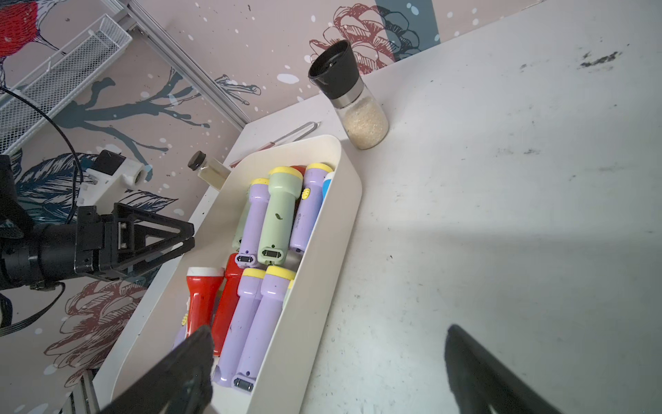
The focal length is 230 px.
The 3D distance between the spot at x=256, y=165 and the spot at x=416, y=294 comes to 12.3 inches.
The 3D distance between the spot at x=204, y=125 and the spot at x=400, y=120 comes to 25.1 inches.
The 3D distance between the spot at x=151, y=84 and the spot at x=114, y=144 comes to 7.1 inches.
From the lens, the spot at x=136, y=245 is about 11.3 inches away.
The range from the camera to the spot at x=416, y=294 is 8.7 inches.
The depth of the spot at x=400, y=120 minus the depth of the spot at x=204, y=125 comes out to -14.8 inches.
